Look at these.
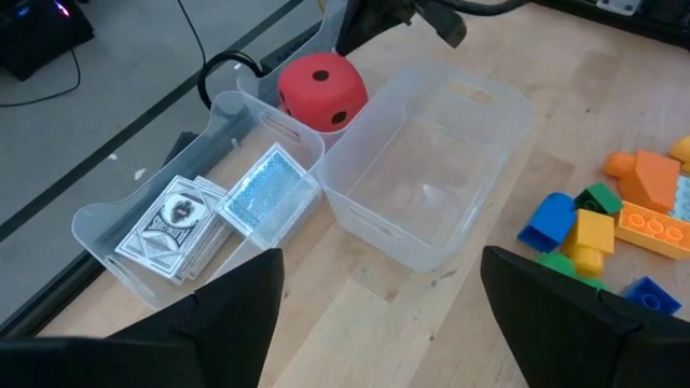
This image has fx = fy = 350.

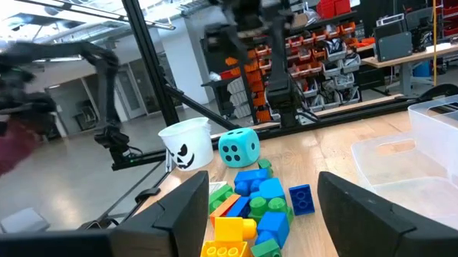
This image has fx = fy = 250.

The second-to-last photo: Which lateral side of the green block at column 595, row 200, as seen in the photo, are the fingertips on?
left
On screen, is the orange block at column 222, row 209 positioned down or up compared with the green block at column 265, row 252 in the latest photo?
up
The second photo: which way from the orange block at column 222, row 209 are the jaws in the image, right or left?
right
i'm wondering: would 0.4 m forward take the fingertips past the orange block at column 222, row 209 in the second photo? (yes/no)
yes
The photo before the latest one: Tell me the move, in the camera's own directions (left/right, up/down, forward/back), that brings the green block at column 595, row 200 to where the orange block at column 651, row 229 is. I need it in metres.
0.044 m to the right, 0.028 m down and 0.012 m back
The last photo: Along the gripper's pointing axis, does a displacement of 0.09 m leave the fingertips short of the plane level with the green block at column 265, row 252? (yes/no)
yes
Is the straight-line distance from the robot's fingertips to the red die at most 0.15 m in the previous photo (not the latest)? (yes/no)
no
